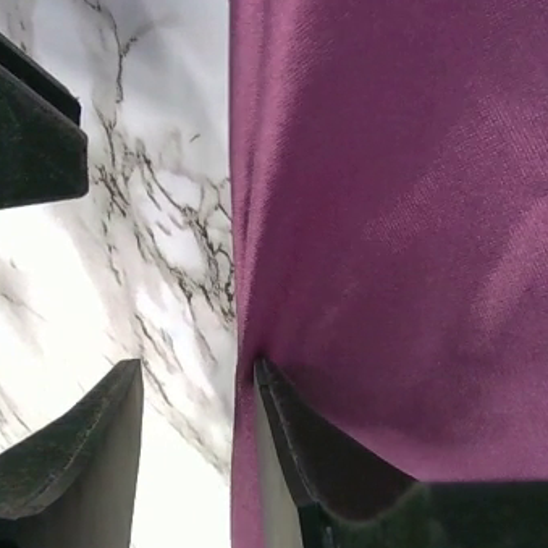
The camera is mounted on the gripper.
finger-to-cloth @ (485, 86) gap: 0.09 m
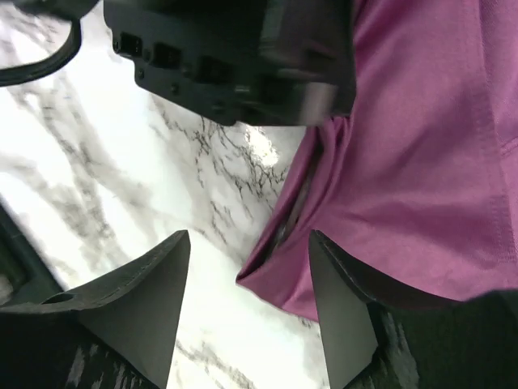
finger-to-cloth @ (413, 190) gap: 0.09 m
